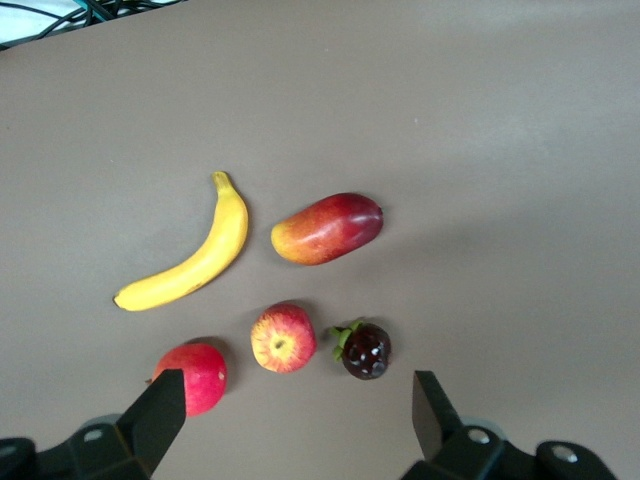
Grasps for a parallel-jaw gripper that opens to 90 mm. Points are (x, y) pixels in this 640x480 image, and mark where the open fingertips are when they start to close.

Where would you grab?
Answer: [[324, 358], [397, 335]]

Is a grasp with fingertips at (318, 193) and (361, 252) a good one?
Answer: Yes

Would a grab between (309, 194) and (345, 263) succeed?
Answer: Yes

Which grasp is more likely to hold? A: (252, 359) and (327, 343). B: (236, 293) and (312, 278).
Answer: A

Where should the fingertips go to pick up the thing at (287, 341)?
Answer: [[245, 325], [324, 344]]

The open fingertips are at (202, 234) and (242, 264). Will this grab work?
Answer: Yes

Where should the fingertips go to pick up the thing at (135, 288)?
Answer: [[186, 247], [228, 280]]

